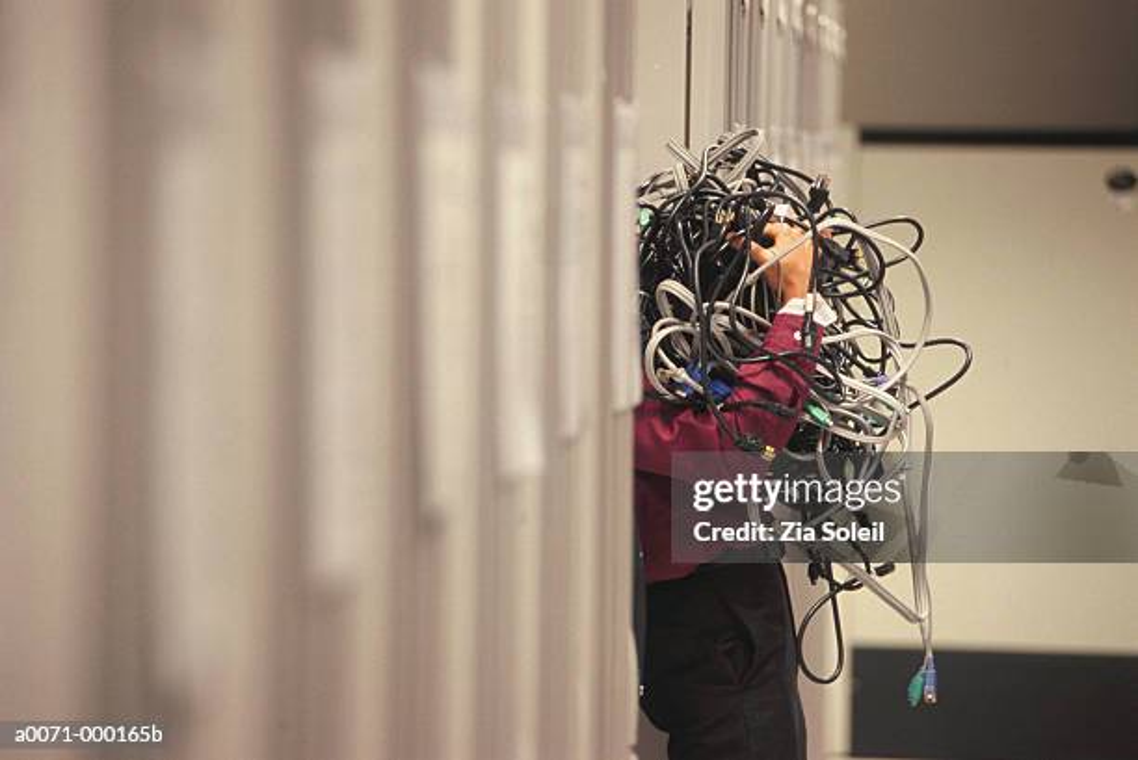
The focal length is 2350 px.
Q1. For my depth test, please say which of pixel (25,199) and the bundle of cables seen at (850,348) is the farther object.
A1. The bundle of cables seen at (850,348) is farther.

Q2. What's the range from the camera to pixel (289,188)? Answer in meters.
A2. Roughly 1.98 m from the viewpoint.

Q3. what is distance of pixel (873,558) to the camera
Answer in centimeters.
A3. 360 cm from the camera.

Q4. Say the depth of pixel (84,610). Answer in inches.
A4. 73 in or so.

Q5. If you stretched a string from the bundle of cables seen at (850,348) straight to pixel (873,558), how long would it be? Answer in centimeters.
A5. About 32 cm, straight-line.

